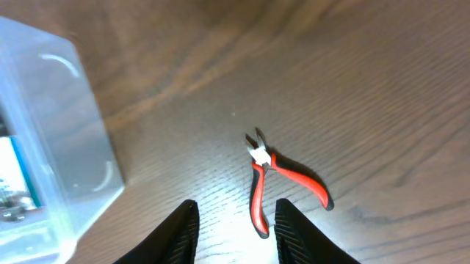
Q1. How far forward, along the gripper's axis, is the container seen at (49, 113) from the tips of the jaws in m?
A1. That'd be 0.156 m.

Q2. teleop check: sideways distance from claw to the container in m?
A2. From here, 0.190 m to the left.

